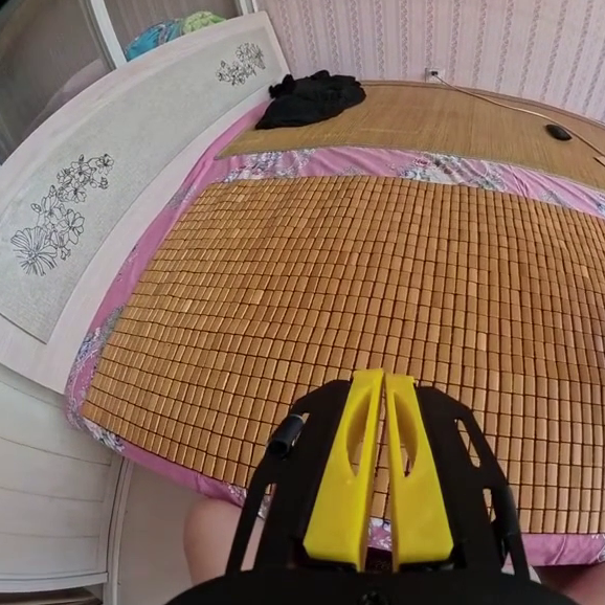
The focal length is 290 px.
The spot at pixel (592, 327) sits 17 in from the camera.
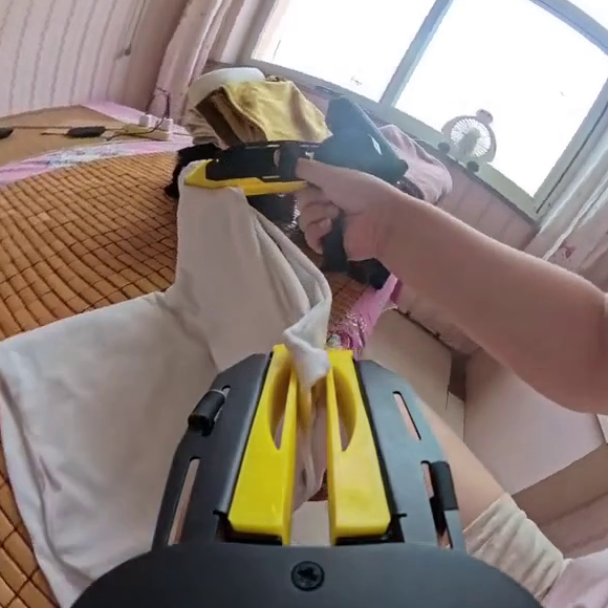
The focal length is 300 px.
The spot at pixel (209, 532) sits 2 in from the camera.
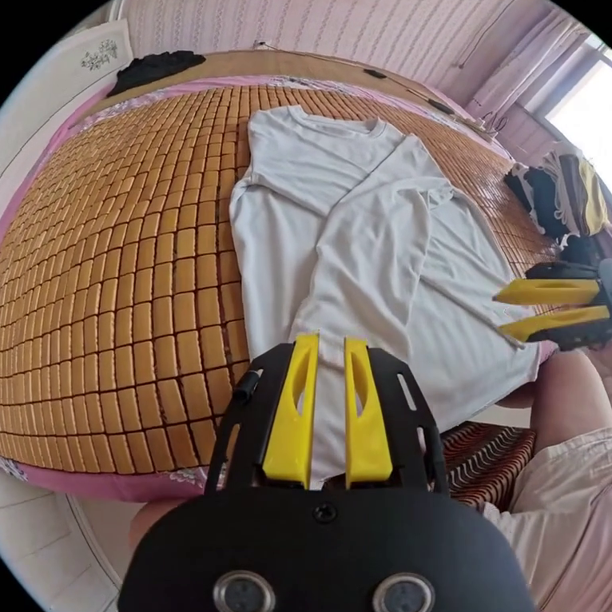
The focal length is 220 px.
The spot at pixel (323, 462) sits 7 in from the camera.
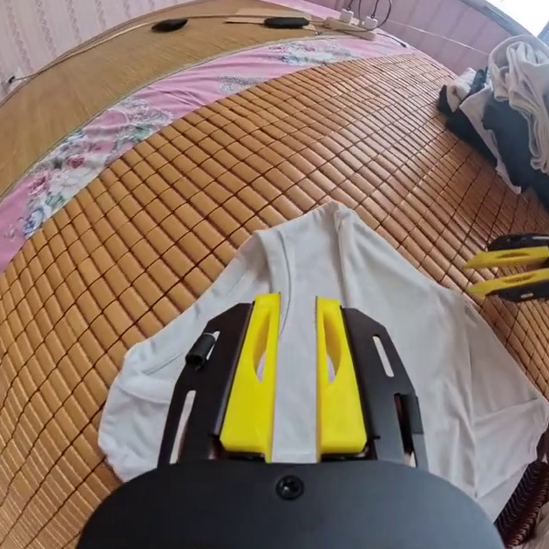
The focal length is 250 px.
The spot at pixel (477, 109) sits 15 in from the camera.
